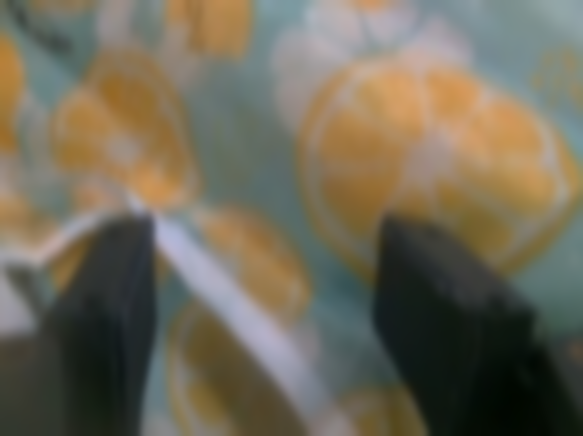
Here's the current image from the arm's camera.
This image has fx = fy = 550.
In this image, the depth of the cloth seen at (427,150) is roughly 116 mm.
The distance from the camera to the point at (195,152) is 147 mm.
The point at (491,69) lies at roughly 135 mm from the camera.
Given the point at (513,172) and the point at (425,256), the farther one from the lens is the point at (513,172).
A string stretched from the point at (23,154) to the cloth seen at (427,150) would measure 117 mm.
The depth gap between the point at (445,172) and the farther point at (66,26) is 51 mm.
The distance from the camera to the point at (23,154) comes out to 159 mm.
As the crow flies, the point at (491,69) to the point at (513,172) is 30 mm.
